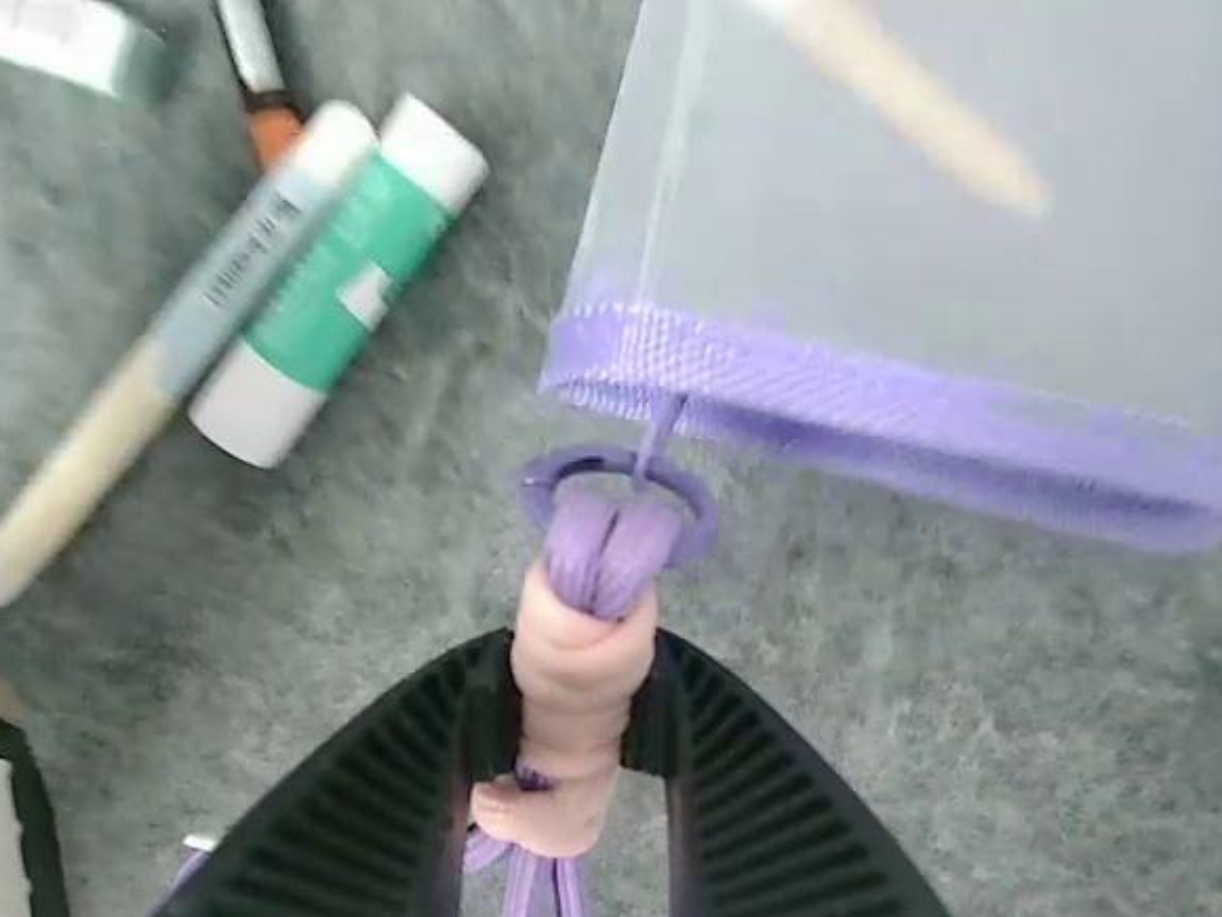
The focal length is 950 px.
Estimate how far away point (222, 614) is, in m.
0.224
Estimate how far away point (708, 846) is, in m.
0.092
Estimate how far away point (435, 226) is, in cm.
19.7
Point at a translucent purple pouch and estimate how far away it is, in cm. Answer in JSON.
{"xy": [957, 251], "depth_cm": 20.6}
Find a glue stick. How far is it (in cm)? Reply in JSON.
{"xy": [272, 382], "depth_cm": 19.8}
